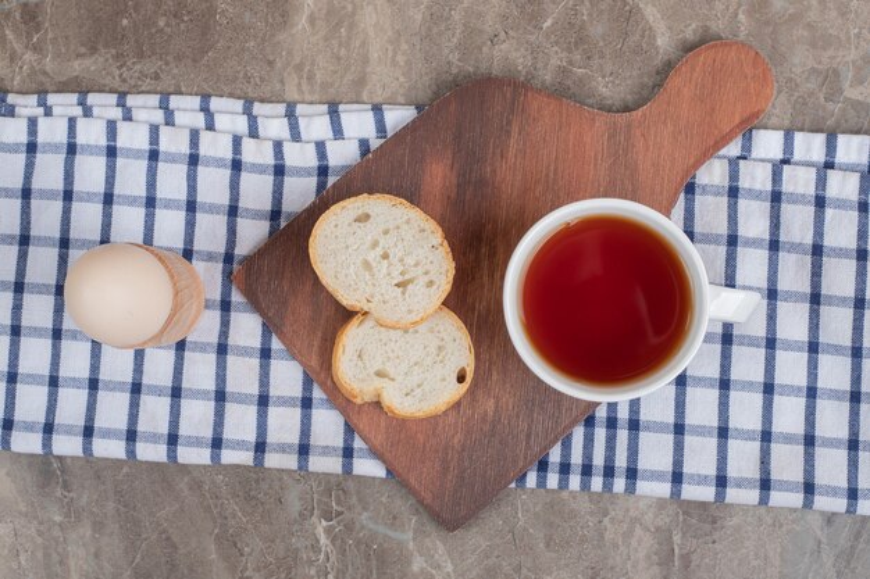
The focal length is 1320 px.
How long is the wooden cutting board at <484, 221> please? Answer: Around 25.2 cm
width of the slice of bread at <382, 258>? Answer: Around 6.8 cm
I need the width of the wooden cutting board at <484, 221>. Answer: Around 16.0 cm
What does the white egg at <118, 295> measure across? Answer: Around 4.4 cm
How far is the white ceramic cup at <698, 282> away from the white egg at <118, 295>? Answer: Around 25.3 cm
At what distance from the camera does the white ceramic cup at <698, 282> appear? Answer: Around 57.8 cm
